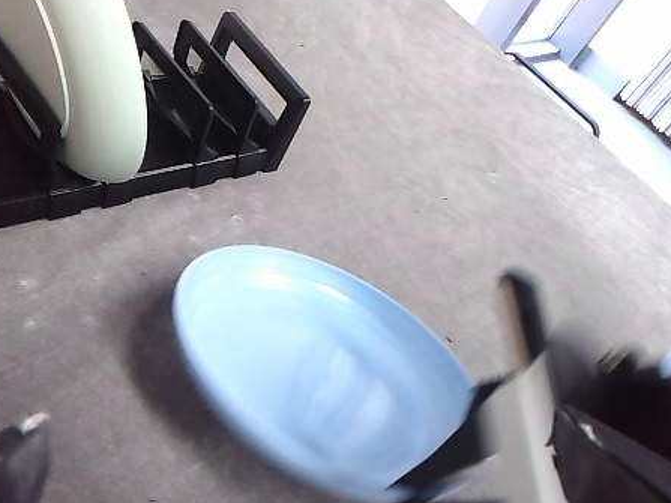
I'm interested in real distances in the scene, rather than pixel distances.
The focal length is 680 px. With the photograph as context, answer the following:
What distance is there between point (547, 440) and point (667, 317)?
544 mm

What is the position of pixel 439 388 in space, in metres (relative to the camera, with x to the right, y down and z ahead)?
(0.069, 0.092, 0.460)

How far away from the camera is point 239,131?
55.7cm

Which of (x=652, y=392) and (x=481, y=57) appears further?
(x=481, y=57)

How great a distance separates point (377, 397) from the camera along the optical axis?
17.97 inches

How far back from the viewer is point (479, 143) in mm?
811

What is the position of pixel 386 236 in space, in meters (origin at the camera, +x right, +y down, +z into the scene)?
(0.046, -0.013, 0.615)

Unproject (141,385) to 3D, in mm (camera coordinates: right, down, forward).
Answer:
(-117, 81, 406)

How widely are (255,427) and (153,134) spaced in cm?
29.3

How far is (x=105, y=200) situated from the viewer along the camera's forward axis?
483 mm

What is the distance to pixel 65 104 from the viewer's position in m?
0.388

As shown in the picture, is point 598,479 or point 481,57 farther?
point 481,57

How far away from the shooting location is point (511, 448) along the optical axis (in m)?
0.268

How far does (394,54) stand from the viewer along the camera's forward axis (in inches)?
34.09

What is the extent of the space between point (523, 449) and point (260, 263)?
25.2 centimetres

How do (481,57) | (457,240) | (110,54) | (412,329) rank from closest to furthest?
(110,54)
(412,329)
(457,240)
(481,57)

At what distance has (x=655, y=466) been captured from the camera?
0.098 meters

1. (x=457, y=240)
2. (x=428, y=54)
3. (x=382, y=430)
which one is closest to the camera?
(x=382, y=430)

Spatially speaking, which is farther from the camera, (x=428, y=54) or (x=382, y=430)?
(x=428, y=54)

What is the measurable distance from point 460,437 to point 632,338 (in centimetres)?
42.3

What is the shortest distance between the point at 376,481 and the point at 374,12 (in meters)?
0.716

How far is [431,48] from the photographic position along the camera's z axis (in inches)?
36.52

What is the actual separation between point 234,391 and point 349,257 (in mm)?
202
